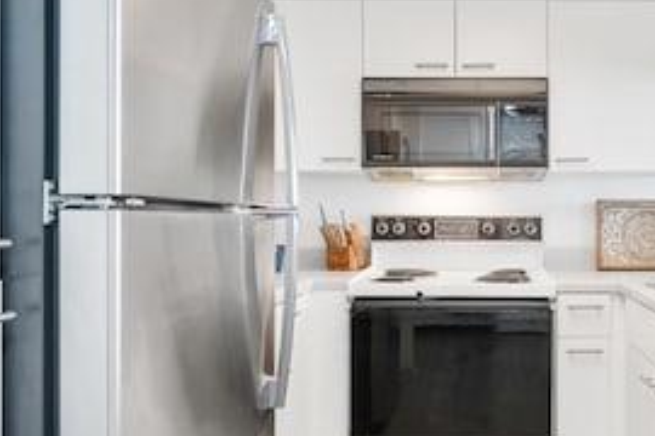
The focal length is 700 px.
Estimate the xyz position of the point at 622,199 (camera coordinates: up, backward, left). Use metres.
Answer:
(0.09, -3.04, -1.37)

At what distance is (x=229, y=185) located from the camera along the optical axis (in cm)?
141

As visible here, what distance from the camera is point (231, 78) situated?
1.41 meters

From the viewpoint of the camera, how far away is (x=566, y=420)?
8.32 feet

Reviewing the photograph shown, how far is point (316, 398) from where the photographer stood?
2.73 metres

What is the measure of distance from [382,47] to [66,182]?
2.18 m

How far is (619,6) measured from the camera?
9.32 ft

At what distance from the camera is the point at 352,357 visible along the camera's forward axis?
2.65m

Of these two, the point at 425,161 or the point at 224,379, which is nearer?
the point at 224,379

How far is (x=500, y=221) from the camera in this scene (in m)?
3.13

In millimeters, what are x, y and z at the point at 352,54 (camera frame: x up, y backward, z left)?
(705, -3071, -133)

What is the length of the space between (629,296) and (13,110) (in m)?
2.08

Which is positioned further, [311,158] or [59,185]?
[311,158]

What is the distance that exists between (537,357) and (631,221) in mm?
949

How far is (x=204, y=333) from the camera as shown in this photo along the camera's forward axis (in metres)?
1.30

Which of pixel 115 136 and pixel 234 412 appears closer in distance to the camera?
pixel 115 136

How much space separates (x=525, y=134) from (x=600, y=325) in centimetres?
86

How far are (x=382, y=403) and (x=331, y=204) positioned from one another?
107 cm

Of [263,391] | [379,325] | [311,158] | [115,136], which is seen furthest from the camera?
[311,158]

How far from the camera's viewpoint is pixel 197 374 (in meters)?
1.28

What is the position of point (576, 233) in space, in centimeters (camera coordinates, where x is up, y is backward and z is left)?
(-7, -312, -117)

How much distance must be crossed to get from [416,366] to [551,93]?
130cm

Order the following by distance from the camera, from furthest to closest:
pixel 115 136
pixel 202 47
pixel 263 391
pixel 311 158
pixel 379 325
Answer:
pixel 311 158
pixel 379 325
pixel 263 391
pixel 202 47
pixel 115 136
